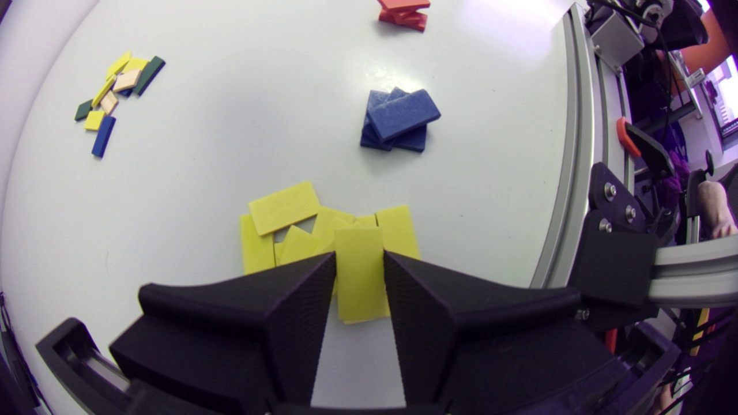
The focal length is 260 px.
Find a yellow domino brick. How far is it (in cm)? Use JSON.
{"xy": [290, 205], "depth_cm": 15.6}
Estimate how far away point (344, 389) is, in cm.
13.8
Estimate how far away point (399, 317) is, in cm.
9.6
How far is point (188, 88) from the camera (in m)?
0.179
